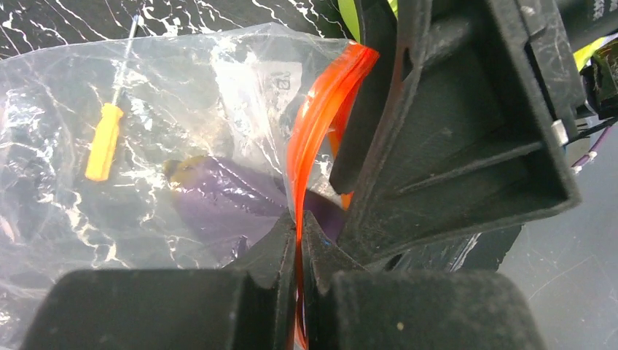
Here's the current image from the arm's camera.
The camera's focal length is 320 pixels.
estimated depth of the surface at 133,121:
11.8 inches
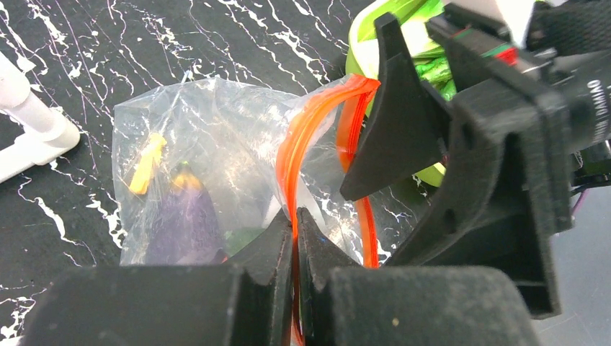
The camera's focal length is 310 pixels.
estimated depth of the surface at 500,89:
3.2 inches
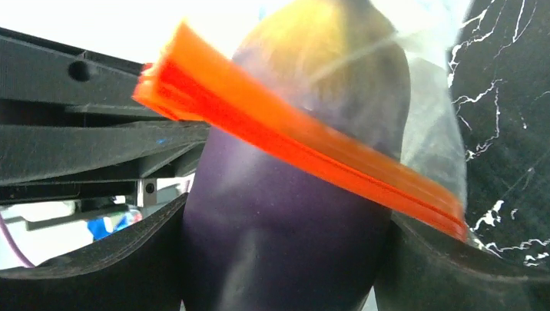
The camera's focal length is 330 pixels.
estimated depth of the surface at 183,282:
4.3 inches
